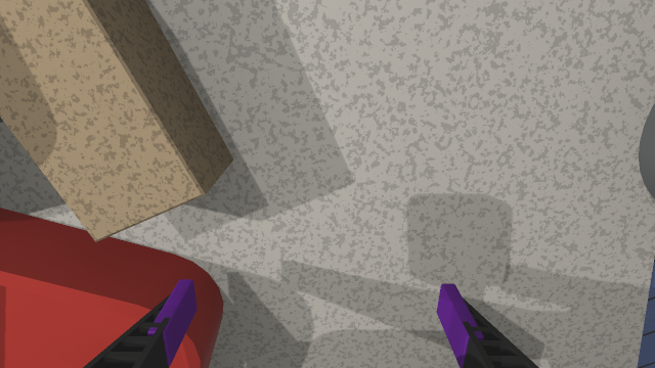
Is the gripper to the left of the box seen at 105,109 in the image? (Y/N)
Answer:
N
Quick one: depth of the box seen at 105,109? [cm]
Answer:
10.5 centimeters
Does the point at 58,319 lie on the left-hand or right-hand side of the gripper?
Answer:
left
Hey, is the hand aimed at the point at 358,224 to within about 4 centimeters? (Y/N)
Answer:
Y
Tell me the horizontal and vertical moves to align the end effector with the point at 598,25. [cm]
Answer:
10.4 centimeters right, then 9.9 centimeters up
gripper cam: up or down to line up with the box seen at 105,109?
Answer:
up
